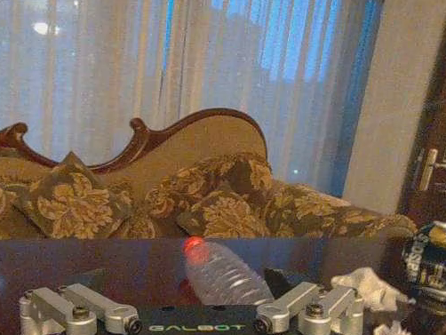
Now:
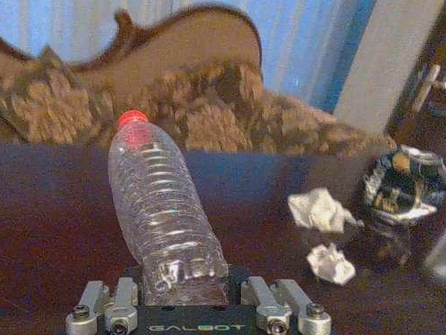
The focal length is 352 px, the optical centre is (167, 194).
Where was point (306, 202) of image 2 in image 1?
[351, 282]
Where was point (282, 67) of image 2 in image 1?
[286, 160]
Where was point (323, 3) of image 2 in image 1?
[316, 102]
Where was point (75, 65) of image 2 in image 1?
[95, 167]
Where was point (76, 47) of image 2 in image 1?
[94, 152]
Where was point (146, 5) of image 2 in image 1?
[157, 114]
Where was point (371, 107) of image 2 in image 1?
[379, 191]
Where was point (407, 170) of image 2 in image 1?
[445, 244]
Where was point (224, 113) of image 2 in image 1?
[238, 204]
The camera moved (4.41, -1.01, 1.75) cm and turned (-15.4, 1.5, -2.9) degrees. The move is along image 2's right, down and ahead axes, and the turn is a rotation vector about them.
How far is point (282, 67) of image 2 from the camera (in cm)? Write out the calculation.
Same point in image 1: (286, 160)
Lens distortion: small
With the camera's turn undone = (286, 160) rotated by (15.4, -1.5, 2.9) degrees = (287, 67)
Disparity in x = 287 - 282 = 5 px, too small to triangulate
Depth by eye: about 274.9 cm
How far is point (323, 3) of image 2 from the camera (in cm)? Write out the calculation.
Same point in image 1: (316, 102)
Lens distortion: small
With the camera's turn undone = (316, 102) rotated by (15.4, -1.5, 2.9) degrees = (329, 1)
Disparity in x = 329 - 323 = 6 px, too small to triangulate
Depth by eye: about 261.1 cm
